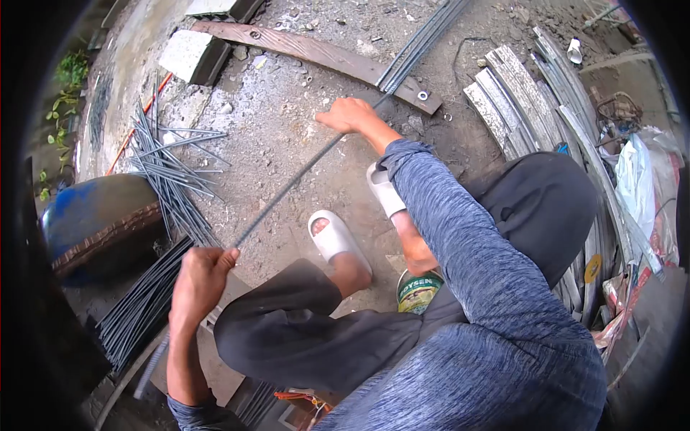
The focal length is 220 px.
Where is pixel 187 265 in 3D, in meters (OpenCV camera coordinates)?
(-0.216, 0.063, 0.216)

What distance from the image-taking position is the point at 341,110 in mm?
403

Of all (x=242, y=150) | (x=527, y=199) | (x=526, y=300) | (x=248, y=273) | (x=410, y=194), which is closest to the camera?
(x=526, y=300)

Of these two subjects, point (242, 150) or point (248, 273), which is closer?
point (242, 150)

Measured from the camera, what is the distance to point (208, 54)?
47.0 centimetres

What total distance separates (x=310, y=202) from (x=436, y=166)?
485 millimetres

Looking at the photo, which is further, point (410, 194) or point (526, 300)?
point (410, 194)

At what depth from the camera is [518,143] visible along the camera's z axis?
0.465m

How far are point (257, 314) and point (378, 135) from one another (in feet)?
1.107

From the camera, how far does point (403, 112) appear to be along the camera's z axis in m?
0.558

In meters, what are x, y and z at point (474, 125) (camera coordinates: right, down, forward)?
(0.342, -0.266, 0.539)

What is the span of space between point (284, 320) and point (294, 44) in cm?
69.6

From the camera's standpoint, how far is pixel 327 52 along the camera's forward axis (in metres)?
0.490

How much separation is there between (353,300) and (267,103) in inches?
29.85

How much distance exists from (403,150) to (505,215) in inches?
6.84

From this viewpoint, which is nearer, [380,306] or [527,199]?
[527,199]

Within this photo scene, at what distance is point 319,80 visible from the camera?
56.8 centimetres

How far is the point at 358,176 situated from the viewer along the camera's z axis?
64.2 cm

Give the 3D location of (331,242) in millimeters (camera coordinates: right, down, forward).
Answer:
(-75, 79, 664)

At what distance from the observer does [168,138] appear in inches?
27.01

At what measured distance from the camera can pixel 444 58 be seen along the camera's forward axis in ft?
1.623

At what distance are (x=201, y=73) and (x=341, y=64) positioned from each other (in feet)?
1.653

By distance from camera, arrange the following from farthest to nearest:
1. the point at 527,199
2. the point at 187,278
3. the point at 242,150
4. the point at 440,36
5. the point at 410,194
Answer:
the point at 242,150 > the point at 440,36 > the point at 410,194 > the point at 187,278 > the point at 527,199
